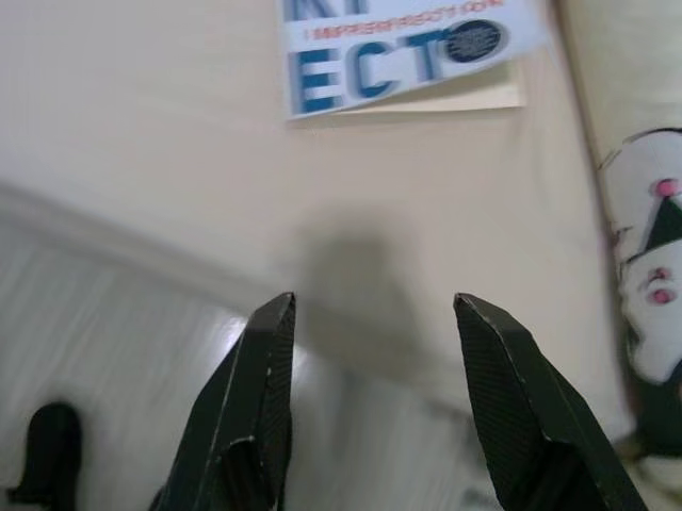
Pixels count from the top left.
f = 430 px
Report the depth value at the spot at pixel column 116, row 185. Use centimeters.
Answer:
25.8 cm
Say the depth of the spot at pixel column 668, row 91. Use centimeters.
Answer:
23.2 cm
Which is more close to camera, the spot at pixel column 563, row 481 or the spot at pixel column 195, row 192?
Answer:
The spot at pixel column 563, row 481
